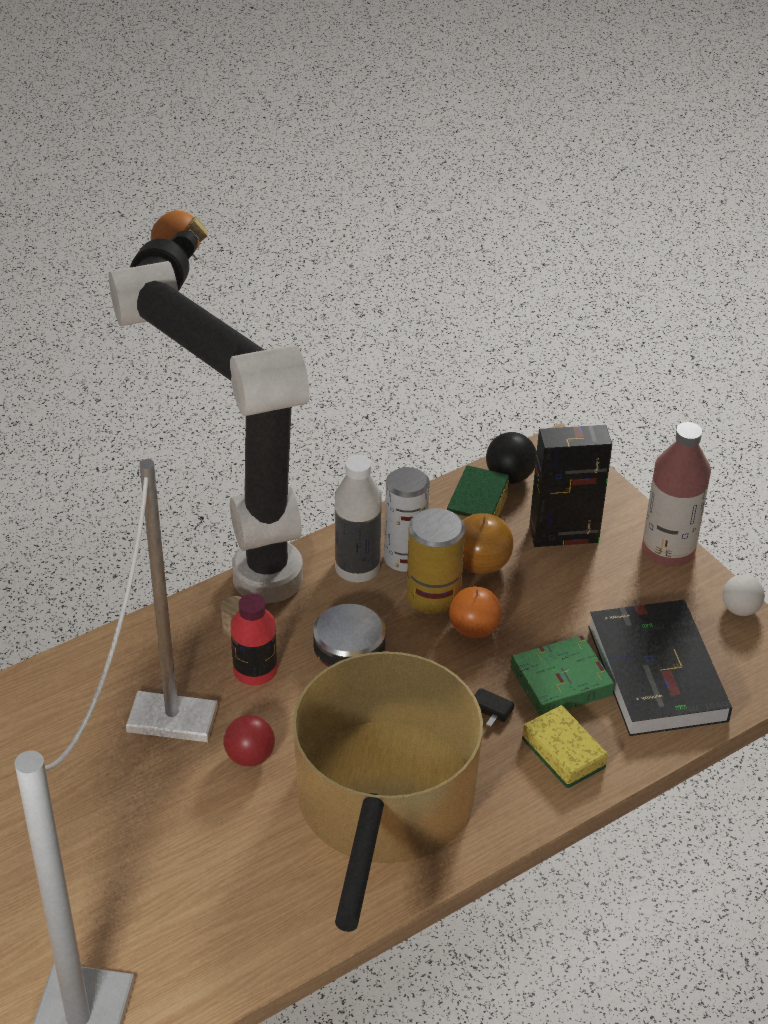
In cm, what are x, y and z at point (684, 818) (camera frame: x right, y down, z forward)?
(47.7, 48.6, 280.0)

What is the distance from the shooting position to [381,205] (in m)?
4.063

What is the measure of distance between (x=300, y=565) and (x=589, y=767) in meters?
0.441

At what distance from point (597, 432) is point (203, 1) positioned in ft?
9.964

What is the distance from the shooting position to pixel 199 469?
133.37 inches

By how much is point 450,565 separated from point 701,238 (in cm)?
213.0

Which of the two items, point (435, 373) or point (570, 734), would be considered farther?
point (435, 373)

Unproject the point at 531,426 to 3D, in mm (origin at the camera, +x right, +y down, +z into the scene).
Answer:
(292, -169, 3497)

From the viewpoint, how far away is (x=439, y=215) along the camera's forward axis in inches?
158.94

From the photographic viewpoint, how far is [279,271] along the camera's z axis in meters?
3.867

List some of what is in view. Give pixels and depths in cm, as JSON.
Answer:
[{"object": "box", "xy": [569, 485], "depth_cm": 215.0}, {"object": "sponge", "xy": [564, 746], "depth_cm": 195.0}]

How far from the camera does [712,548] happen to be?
3251 mm

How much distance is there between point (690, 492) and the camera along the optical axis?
2111mm

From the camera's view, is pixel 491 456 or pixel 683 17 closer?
pixel 491 456

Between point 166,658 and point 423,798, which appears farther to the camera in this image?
point 166,658

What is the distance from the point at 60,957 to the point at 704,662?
82.7 centimetres

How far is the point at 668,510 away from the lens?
2.136 meters

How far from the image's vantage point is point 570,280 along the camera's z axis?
386.0cm
